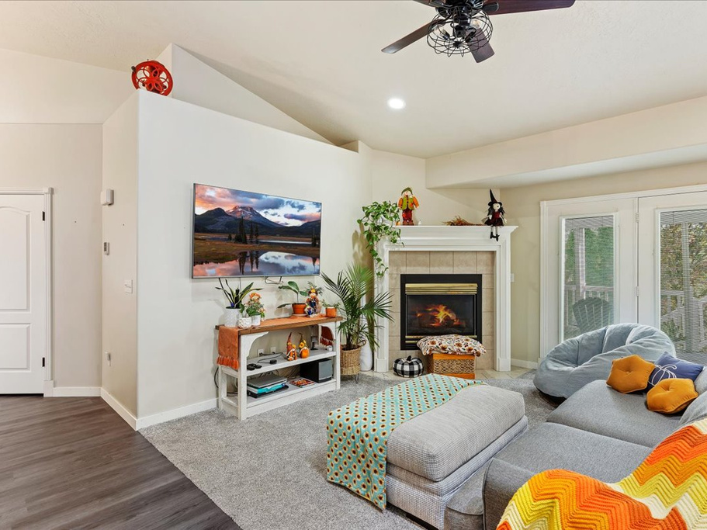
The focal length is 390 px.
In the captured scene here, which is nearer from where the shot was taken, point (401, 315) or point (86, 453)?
point (86, 453)

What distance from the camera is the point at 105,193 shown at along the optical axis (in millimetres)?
3554

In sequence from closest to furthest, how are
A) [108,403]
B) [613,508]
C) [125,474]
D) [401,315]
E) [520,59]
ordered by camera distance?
[613,508] < [125,474] < [520,59] < [108,403] < [401,315]

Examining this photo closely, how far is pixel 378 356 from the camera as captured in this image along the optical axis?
4751 mm

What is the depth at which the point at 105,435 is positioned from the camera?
2.97 metres

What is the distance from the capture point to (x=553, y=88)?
129 inches

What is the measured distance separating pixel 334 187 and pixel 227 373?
91.4 inches

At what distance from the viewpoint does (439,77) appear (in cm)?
335

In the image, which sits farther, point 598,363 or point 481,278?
point 481,278

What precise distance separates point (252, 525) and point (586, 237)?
4459mm

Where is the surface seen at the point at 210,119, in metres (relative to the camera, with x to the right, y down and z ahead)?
(-1.26, -1.29, 3.48)

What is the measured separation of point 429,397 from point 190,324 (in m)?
2.13

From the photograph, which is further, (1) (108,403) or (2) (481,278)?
(2) (481,278)

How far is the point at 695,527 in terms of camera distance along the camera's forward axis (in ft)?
2.79

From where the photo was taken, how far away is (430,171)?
5355 mm

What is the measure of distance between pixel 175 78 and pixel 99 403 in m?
3.06

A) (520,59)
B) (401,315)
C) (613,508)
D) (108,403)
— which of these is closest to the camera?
(613,508)

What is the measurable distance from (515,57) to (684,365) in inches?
97.4

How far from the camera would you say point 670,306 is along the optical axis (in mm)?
3908

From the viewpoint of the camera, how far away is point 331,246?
178 inches

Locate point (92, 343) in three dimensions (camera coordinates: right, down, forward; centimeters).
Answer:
(-255, 77, 387)

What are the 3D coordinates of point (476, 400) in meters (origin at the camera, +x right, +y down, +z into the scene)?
(0.75, 0.82, 2.34)

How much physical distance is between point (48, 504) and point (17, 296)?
257 cm
